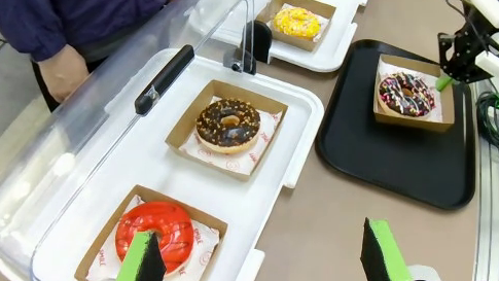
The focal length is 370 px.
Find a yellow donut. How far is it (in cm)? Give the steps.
Position in the image: (294, 22)
Edge pixels: (275, 17), (320, 26)
Size in the image = √((320 − 275)² + (26 − 17)²) = 46 px
True size ≈ 9.0 cm
Distance = focal length × true size / size in the image = 370 × 9.0 / 46 = 72.4 cm
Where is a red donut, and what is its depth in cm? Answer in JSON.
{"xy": [164, 217], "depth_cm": 41.7}
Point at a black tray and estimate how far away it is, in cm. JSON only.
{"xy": [427, 166], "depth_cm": 53.3}
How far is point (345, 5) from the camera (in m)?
0.803
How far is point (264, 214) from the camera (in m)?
0.459
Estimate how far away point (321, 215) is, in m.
0.471
